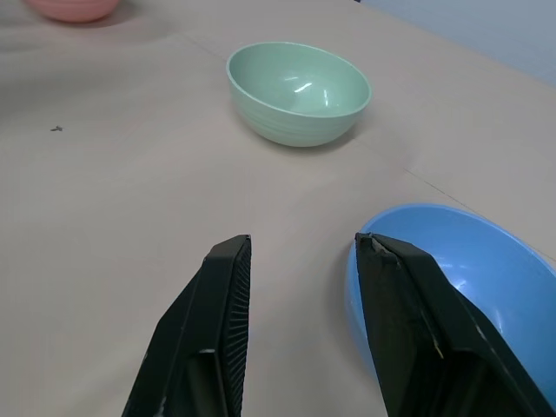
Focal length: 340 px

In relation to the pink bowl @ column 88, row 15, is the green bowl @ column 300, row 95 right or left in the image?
right

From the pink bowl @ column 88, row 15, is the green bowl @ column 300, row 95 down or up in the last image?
down

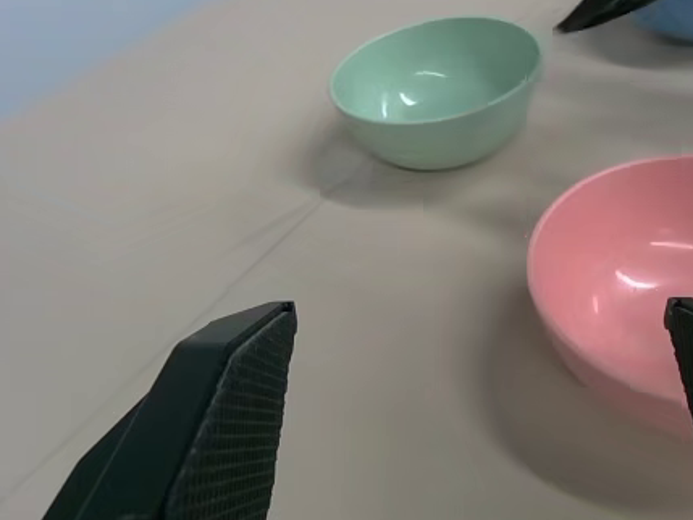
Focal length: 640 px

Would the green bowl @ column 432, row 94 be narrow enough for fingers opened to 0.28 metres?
Yes.

